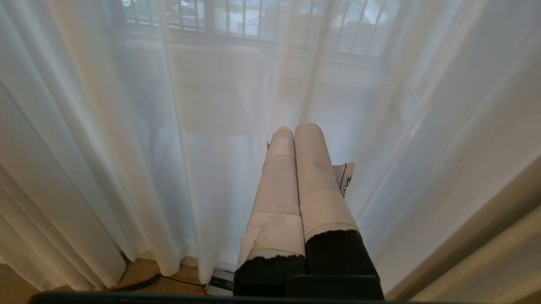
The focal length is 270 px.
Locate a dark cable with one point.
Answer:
(150, 281)

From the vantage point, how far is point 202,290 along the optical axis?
3.475 ft

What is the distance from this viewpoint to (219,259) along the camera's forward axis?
1.012m
